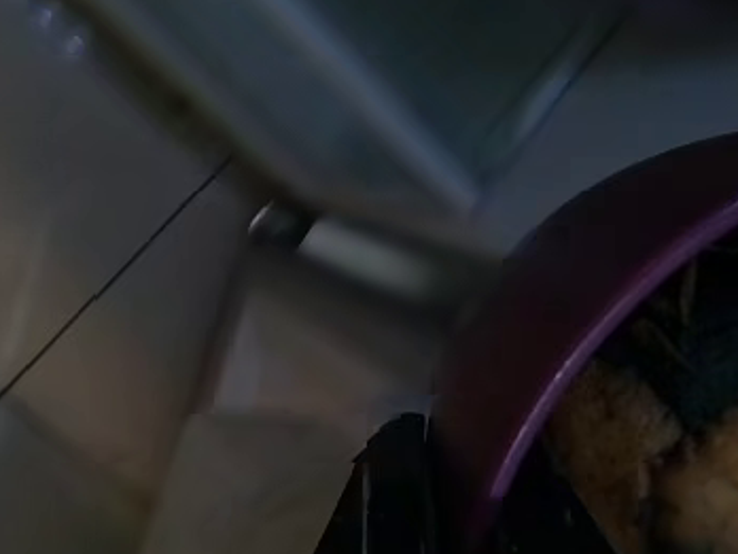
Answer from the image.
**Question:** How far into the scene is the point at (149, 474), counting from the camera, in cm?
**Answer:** 69.4 centimeters.

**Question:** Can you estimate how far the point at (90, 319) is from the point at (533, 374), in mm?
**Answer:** 634 millimeters.

